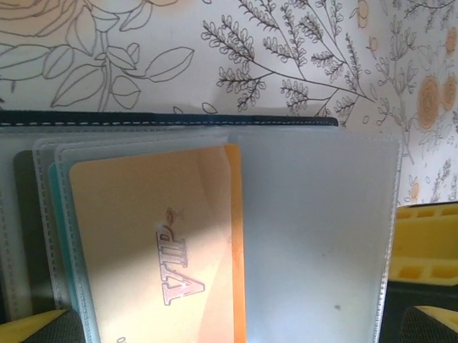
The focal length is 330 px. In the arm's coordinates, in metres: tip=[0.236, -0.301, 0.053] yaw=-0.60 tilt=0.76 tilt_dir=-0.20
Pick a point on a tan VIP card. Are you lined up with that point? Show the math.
Tan VIP card: pixel (160, 263)
Where the gripper would land if lowered straight down: (193, 295)
Gap right in the picture ≈ -0.012 m
Gap up in the picture ≈ 0.015 m
Picture right, in the arm's axes = (cos(yaw), sin(yaw)) = (cos(-0.60), sin(-0.60)) = (0.825, -0.565)
Picture up, in the arm's axes = (-sin(yaw), cos(yaw)) = (0.565, 0.825)
Move = gap right * picture right + gap up * picture up = -0.012 * (0.825, -0.565) + 0.015 * (0.565, 0.825) = (-0.001, 0.019) m
Target = tip + move = (0.236, -0.301) + (-0.001, 0.019) = (0.235, -0.282) m
Distance to move = sqrt((-0.001)^2 + 0.019^2) = 0.019 m
Lined up (within 0.02 m)? 0.019 < 0.02, so yes
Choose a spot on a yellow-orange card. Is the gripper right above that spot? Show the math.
Yellow-orange card: pixel (233, 245)
Where the gripper would land if lowered straight down: (193, 295)
Gap right in the picture ≈ 0.018 m
Gap up in the picture ≈ 0.015 m
Picture right, in the arm's axes = (cos(yaw), sin(yaw)) = (cos(-0.60), sin(-0.60)) = (0.825, -0.565)
Picture up, in the arm's axes = (-sin(yaw), cos(yaw)) = (0.565, 0.825)
Move = gap right * picture right + gap up * picture up = 0.018 * (0.825, -0.565) + 0.015 * (0.565, 0.825) = (0.023, 0.002) m
Target = tip + move = (0.236, -0.301) + (0.023, 0.002) = (0.259, -0.299) m
Distance to move = sqrt(0.023^2 + 0.002^2) = 0.023 m
Lined up (within 0.02 m)? 0.023 >= 0.02, so no
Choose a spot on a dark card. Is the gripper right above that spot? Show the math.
Dark card: pixel (24, 219)
Where the gripper would land if lowered straight down: (193, 295)
Gap right in the picture ≈ -0.045 m
Gap up in the picture ≈ 0.034 m
Picture right, in the arm's axes = (cos(yaw), sin(yaw)) = (cos(-0.60), sin(-0.60)) = (0.825, -0.565)
Picture up, in the arm's axes = (-sin(yaw), cos(yaw)) = (0.565, 0.825)
Move = gap right * picture right + gap up * picture up = -0.045 * (0.825, -0.565) + 0.034 * (0.565, 0.825) = (-0.018, 0.053) m
Target = tip + move = (0.236, -0.301) + (-0.018, 0.053) = (0.218, -0.248) m
Distance to move = sqrt((-0.018)^2 + 0.053^2) = 0.056 m
Lined up (within 0.02 m)? 0.056 >= 0.02, so no
